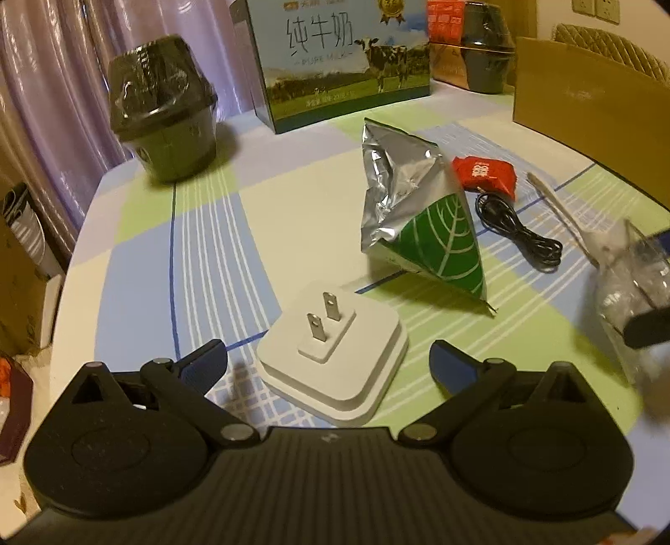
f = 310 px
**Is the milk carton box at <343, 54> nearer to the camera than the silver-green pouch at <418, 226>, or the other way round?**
Should be the silver-green pouch.

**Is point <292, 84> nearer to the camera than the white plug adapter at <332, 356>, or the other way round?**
Should be the white plug adapter at <332, 356>.

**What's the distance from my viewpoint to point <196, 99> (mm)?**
It's about 279mm away.

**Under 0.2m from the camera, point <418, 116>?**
no

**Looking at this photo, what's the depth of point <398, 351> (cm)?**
Somewhere near 14.6cm.

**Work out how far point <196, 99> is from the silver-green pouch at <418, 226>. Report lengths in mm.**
That's roughly 273mm.

